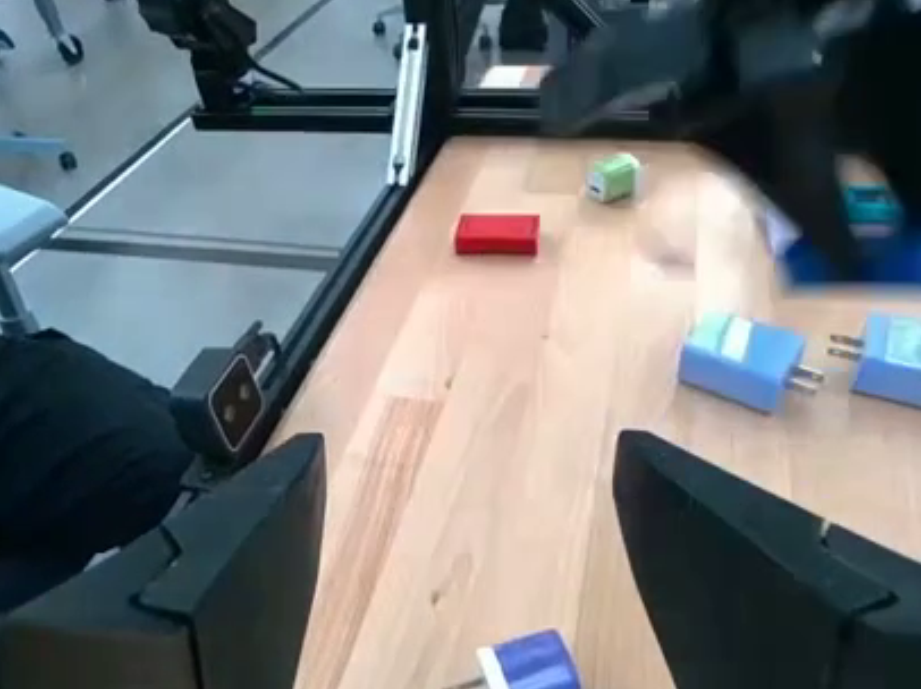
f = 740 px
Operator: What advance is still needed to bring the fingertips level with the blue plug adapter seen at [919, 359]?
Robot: Around 26 centimetres to go.
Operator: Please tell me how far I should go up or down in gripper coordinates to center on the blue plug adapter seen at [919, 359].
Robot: You'd move 9 centimetres down.
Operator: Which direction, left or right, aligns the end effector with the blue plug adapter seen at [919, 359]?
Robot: Right.
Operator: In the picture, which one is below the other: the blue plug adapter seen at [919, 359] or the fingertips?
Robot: In the picture, the fingertips are below the blue plug adapter seen at [919, 359].
